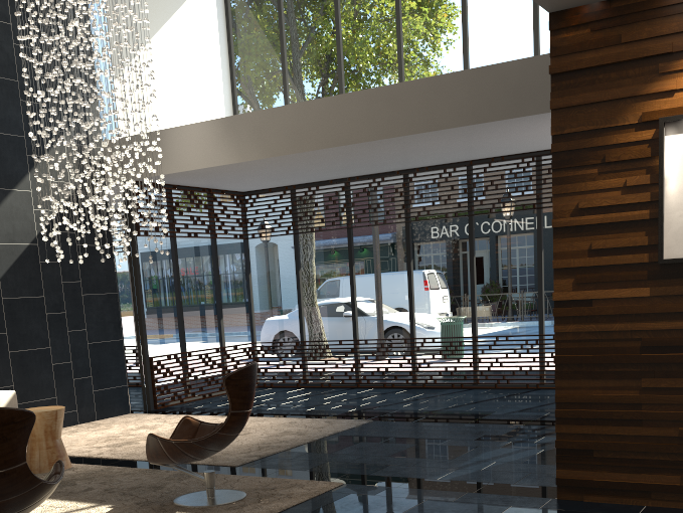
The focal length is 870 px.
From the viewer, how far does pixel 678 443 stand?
4.84 m

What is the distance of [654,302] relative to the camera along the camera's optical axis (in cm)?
493

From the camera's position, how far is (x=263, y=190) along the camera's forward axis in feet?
41.6

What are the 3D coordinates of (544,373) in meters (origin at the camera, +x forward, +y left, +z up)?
(10.60, -2.49, -1.42)

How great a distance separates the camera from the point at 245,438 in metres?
8.15

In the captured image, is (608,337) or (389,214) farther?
(389,214)

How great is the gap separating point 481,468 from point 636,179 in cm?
236

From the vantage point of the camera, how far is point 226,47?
42.5 feet

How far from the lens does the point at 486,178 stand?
11.0 metres

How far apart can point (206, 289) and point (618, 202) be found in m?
7.83

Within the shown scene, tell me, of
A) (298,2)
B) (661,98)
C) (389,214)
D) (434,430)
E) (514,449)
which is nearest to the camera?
(661,98)

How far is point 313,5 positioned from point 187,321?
4.41m

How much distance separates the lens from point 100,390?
10.2m

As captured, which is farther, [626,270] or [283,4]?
[283,4]

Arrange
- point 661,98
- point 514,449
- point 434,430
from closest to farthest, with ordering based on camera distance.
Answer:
point 661,98
point 514,449
point 434,430

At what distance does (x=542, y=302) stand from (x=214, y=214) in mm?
4602

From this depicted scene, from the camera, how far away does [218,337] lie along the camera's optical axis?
1218 cm

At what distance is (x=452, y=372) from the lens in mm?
11163

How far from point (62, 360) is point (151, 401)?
1.44 m

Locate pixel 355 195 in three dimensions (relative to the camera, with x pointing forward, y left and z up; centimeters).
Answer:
(1197, -19, 77)

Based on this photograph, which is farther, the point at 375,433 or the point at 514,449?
the point at 375,433

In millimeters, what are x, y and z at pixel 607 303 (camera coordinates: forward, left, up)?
(5061, -1526, -272)

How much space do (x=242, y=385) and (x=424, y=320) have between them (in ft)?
20.2
